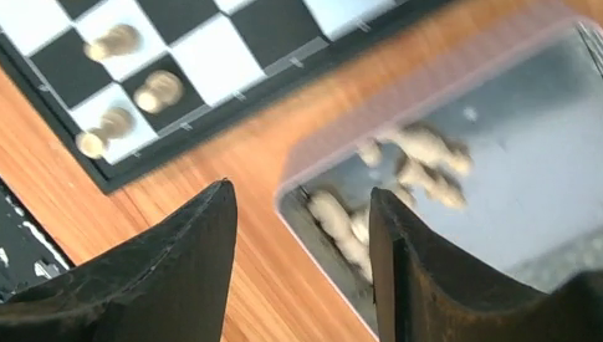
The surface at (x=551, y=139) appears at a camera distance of 0.284 m.
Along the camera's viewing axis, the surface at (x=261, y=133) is 0.308 m out.
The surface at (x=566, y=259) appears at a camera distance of 0.317 m.
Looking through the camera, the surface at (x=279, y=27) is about 0.257 m away.
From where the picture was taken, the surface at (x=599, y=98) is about 0.271 m away.
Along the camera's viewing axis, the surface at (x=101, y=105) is 0.289 m out.
